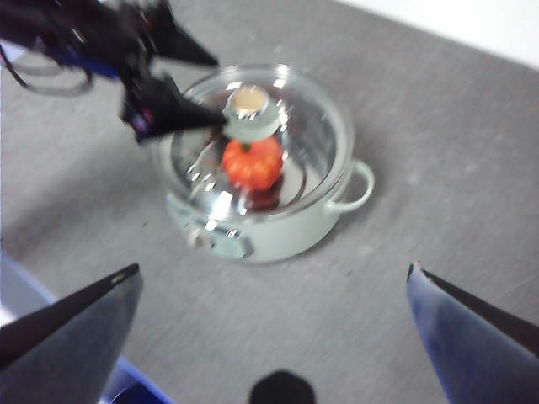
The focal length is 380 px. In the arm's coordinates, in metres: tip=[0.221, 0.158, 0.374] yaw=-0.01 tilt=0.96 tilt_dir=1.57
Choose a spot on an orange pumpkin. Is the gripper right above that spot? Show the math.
Orange pumpkin: pixel (253, 164)
Where the gripper would land: (275, 398)
Error right in the picture ≈ -0.030 m
Error up in the picture ≈ 0.248 m
Picture right, in the arm's axes = (cos(yaw), sin(yaw)) = (cos(-0.01), sin(-0.01)) = (1.000, -0.010)
Picture up, in the arm's axes = (-sin(yaw), cos(yaw)) = (0.010, 1.000)
Move = error right × picture right + error up × picture up = -0.030 × (1.000, -0.010) + 0.248 × (0.010, 1.000) = (-0.028, 0.248) m
New position = tip + move = (0.221, 0.158) + (-0.028, 0.248) = (0.193, 0.406) m
Distance to move = √((-0.028)² + 0.248²) = 0.250 m
Lined up (within 0.02 m)? 0.250 ≥ 0.02, so no
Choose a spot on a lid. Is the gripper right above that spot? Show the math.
Lid: pixel (312, 128)
Where the gripper would land: (275, 398)
Error right in the picture ≈ 0.047 m
Error up in the picture ≈ 0.322 m
Picture right, in the arm's axes = (cos(yaw), sin(yaw)) = (cos(-0.01), sin(-0.01)) = (1.000, -0.010)
Picture up, in the arm's axes = (-sin(yaw), cos(yaw)) = (0.010, 1.000)
Move = error right × picture right + error up × picture up = 0.047 × (1.000, -0.010) + 0.322 × (0.010, 1.000) = (0.050, 0.322) m
New position = tip + move = (0.221, 0.158) + (0.050, 0.322) = (0.271, 0.480) m
Distance to move = √(0.050² + 0.322²) = 0.326 m
Lined up (within 0.02 m)? 0.326 ≥ 0.02, so no
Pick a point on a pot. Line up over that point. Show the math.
Pot: pixel (227, 220)
Where the gripper would land: (275, 398)
Error right in the picture ≈ -0.053 m
Error up in the picture ≈ 0.150 m
Picture right, in the arm's axes = (cos(yaw), sin(yaw)) = (cos(-0.01), sin(-0.01)) = (1.000, -0.010)
Picture up, in the arm's axes = (-sin(yaw), cos(yaw)) = (0.010, 1.000)
Move = error right × picture right + error up × picture up = -0.053 × (1.000, -0.010) + 0.150 × (0.010, 1.000) = (-0.051, 0.151) m
New position = tip + move = (0.221, 0.158) + (-0.051, 0.151) = (0.170, 0.309) m
Distance to move = √((-0.051)² + 0.151²) = 0.159 m
Already lined up (within 0.02 m)? 0.159 ≥ 0.02, so no
